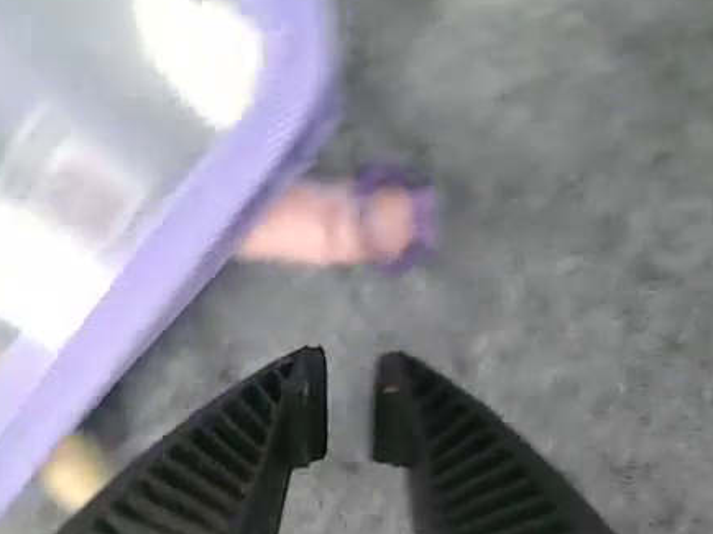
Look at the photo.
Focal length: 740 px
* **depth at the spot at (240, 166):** 16 cm
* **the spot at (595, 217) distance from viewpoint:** 17 cm
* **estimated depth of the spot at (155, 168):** 16 cm
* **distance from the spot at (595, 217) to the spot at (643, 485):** 7 cm
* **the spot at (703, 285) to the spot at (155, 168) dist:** 13 cm
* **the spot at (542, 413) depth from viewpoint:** 18 cm
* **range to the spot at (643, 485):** 18 cm
